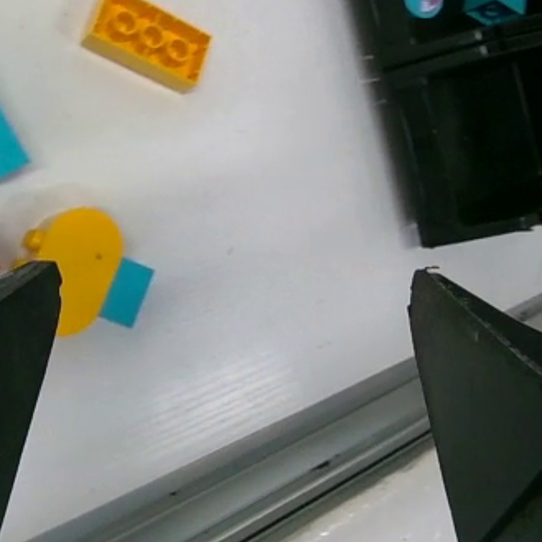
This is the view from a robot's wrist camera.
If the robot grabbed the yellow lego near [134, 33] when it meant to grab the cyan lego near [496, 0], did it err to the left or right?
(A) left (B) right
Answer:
A
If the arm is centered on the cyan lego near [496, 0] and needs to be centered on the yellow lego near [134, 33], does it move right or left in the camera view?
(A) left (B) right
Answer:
A
